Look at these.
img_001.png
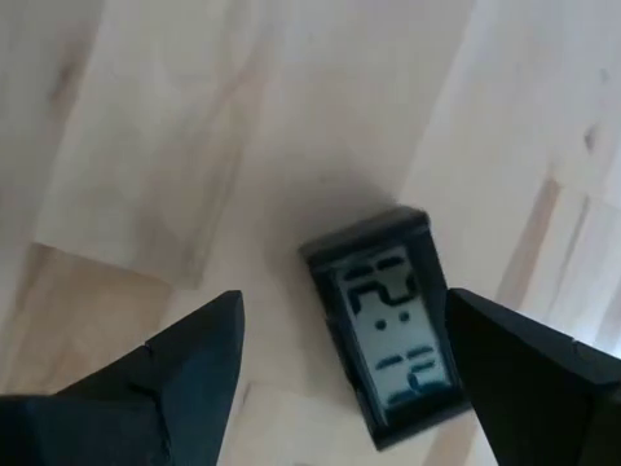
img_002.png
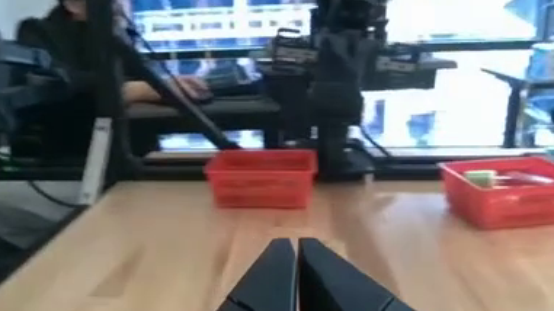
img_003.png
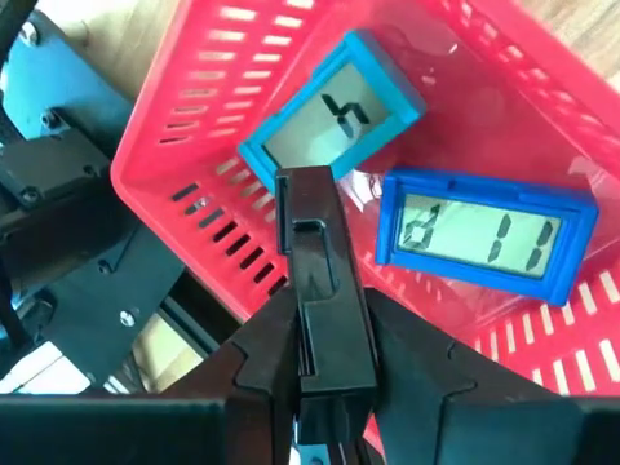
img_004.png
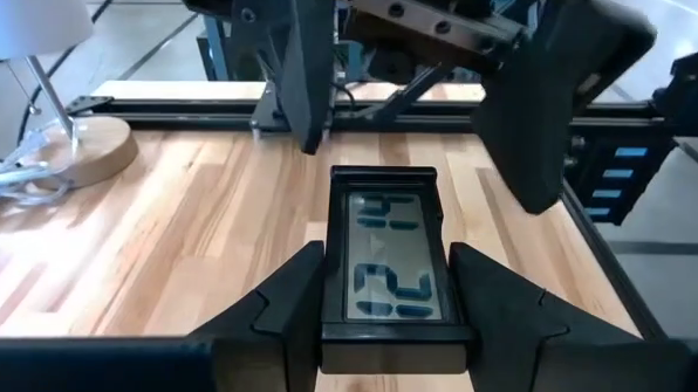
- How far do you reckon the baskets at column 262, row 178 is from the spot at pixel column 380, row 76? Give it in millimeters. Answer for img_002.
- approx 204 millimetres
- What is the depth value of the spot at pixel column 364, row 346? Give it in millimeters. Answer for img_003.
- The depth is 81 millimetres.
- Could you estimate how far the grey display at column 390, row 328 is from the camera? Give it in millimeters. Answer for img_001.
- Roughly 115 millimetres.
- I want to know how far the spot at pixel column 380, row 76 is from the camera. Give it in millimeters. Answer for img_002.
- About 620 millimetres from the camera.
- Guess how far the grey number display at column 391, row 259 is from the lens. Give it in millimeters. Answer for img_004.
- Looks like 98 millimetres.
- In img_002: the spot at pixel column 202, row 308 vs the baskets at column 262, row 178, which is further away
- The baskets at column 262, row 178 is farther.
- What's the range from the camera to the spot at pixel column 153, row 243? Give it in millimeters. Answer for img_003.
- It's about 201 millimetres away.
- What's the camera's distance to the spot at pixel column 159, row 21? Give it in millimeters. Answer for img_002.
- Looks like 3097 millimetres.
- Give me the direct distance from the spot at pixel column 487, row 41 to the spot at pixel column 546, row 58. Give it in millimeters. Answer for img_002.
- Estimated: 766 millimetres.
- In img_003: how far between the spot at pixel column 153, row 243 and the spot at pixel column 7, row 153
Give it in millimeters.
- Somewhere around 72 millimetres.
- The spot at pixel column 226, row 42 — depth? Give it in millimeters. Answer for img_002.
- The camera is 3098 millimetres from the spot at pixel column 226, row 42.
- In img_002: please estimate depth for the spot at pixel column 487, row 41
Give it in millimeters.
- It's about 3323 millimetres away.
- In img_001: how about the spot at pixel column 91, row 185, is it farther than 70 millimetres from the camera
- Yes
